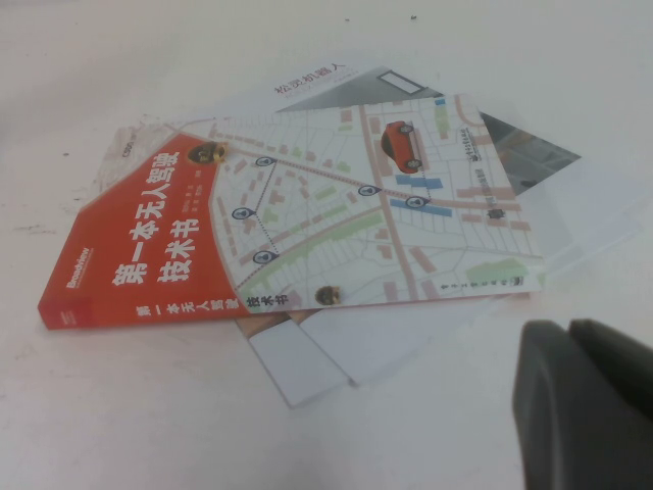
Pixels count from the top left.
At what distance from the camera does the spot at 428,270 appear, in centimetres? about 30 cm
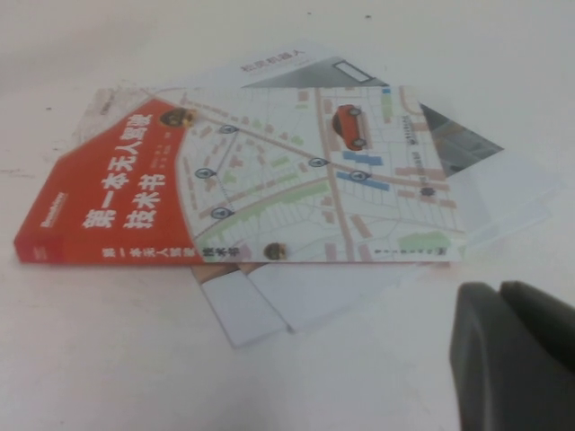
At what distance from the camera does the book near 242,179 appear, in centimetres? about 34 cm
